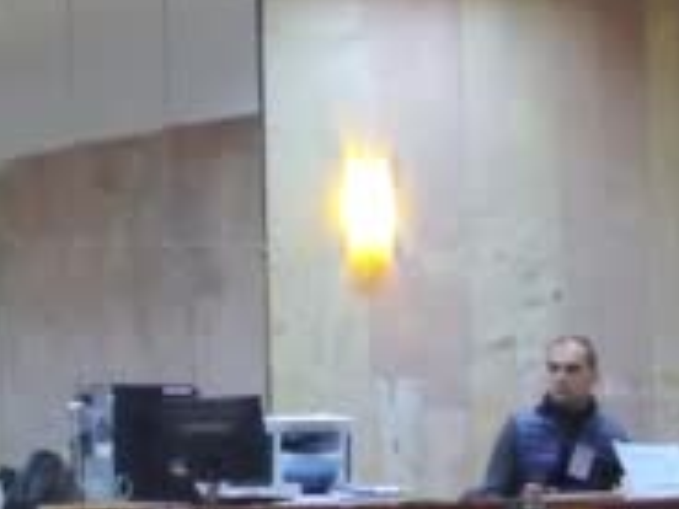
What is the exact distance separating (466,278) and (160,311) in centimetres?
162

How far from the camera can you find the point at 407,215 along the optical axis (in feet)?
49.5

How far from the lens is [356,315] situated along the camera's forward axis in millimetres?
14868

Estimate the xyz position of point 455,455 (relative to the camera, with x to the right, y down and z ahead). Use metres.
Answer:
(0.51, 0.89, 15.14)

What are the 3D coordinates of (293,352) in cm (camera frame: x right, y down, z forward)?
(-20, 42, 1466)

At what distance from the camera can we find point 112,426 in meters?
12.3

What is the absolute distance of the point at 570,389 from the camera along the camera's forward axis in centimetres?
1292

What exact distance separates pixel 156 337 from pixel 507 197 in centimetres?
200

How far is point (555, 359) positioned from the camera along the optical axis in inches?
511

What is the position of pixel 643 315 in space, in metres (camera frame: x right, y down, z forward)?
(1.39, 0.28, 15.80)

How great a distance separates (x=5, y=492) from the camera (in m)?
13.7

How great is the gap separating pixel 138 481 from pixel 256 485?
0.42 meters

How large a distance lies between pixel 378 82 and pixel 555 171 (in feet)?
3.47

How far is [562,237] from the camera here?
614 inches

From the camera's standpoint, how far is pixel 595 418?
13.0 metres

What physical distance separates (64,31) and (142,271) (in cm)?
105

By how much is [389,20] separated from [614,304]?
68.1 inches

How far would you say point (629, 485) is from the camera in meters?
11.4
